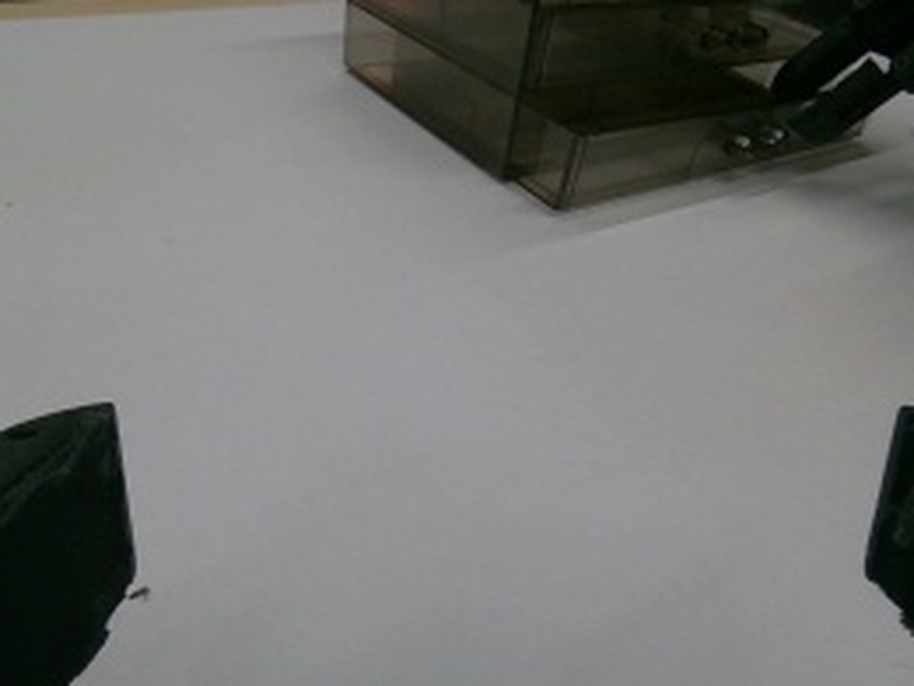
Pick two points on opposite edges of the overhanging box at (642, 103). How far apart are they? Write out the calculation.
True span ~ 19.1 cm
Opposite edges: (393, 103), (800, 103)
Span in pixels = 800 - 393 = 407 px
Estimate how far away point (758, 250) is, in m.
0.308
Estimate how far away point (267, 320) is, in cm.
23.0
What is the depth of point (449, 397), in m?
0.216
